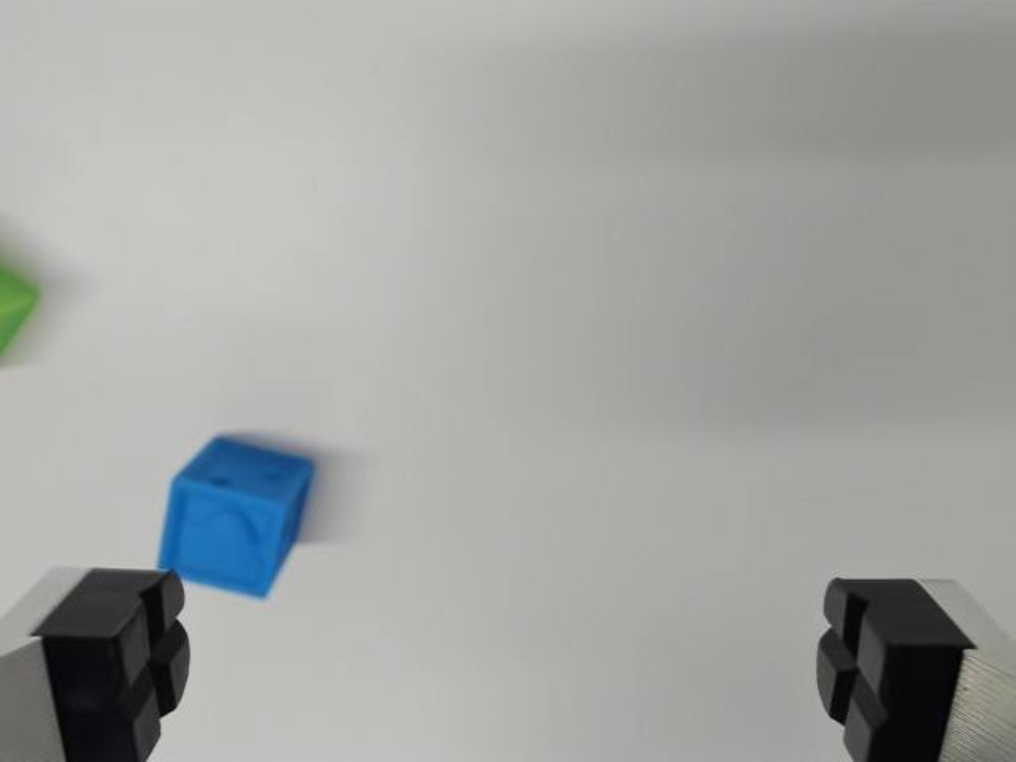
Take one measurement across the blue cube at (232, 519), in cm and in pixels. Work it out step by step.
Real size ≈ 7.5 cm
Edge pixels: (216, 588), (251, 443)
Apparent size = √((251 − 216)² + (588 − 443)²) = 149 px
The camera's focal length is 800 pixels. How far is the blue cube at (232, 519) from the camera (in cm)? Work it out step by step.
Depth = focal length × real size ÷ apparent size = 800 × 7.5 ÷ 149 = 40.3 cm
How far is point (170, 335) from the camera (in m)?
0.409
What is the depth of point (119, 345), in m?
0.411
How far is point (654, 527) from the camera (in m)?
0.444
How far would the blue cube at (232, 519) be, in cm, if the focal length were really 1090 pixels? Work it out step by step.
Depth = focal length × real size ÷ apparent size = 1090 × 7.5 ÷ 149 = 54.9 cm
